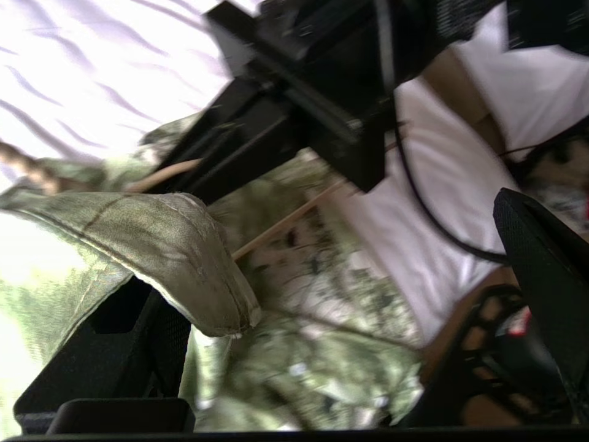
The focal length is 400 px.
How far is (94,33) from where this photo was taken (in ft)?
1.533

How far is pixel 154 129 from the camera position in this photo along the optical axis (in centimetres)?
41.9

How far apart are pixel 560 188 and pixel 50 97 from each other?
1450 millimetres

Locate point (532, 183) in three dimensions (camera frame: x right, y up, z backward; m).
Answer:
(0.802, 0.127, -1.297)

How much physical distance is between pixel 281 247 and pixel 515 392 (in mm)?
310

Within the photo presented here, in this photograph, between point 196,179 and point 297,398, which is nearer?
point 196,179

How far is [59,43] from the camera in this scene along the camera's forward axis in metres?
0.453

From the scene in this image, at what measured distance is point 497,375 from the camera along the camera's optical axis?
43.5cm

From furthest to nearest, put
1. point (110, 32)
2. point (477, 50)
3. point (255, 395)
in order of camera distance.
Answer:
point (477, 50), point (110, 32), point (255, 395)

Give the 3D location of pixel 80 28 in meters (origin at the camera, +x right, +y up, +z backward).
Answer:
(-0.241, 0.217, -0.466)

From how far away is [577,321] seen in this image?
0.094m

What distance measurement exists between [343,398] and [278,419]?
0.071 metres

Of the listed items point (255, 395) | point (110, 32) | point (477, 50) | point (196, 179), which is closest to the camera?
point (196, 179)

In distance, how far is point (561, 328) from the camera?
10.1cm

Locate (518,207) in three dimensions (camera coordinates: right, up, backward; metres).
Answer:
(0.071, 0.004, -0.122)

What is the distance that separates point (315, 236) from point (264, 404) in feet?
0.576

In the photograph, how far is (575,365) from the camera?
0.095 meters

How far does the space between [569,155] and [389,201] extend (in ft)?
4.161

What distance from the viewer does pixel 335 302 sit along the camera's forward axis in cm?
41.9

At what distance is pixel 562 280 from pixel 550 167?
1.500 metres

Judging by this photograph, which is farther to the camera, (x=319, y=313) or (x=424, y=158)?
(x=424, y=158)

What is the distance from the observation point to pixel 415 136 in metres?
0.524

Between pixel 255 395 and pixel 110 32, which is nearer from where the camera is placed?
pixel 255 395
